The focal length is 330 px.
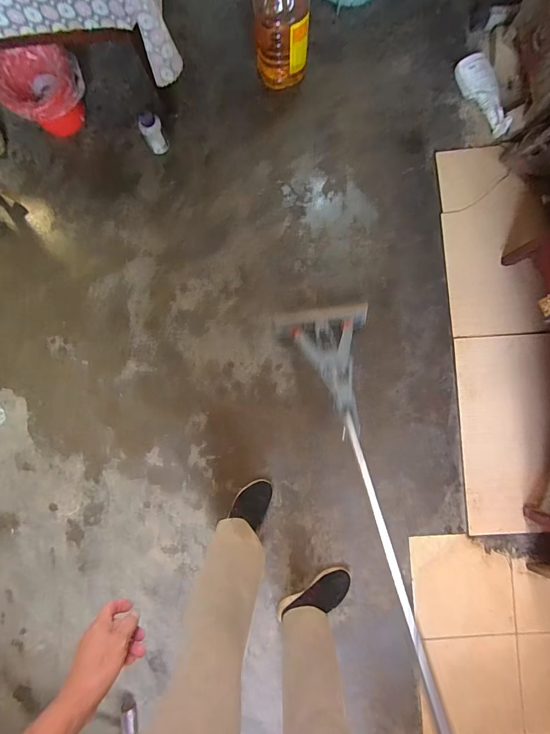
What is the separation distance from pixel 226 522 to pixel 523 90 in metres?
1.635

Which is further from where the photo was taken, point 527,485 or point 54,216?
point 54,216

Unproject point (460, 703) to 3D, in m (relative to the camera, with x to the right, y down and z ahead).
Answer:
(0.564, 1.026, 1.013)

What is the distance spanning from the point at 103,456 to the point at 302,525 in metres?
0.665

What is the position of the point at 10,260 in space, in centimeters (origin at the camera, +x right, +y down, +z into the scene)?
(-88.9, -35.8, 111.9)

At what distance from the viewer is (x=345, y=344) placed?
0.934 meters

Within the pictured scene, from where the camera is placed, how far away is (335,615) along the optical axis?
101.8 cm

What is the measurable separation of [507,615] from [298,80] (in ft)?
6.027

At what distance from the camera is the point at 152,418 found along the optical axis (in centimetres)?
105.3

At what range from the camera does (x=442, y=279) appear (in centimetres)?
104.7

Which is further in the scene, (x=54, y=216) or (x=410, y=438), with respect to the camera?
(x=54, y=216)

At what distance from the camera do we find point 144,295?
3.556 feet

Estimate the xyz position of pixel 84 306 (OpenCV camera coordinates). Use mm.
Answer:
(-627, -199, 1092)

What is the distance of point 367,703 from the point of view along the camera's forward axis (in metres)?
1.002

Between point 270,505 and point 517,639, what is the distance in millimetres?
851

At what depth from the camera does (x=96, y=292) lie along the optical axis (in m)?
1.095

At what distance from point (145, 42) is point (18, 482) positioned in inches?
50.98

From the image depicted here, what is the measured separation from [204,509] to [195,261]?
0.788m

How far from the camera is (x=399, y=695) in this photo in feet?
3.303

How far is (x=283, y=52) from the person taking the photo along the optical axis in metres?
0.993
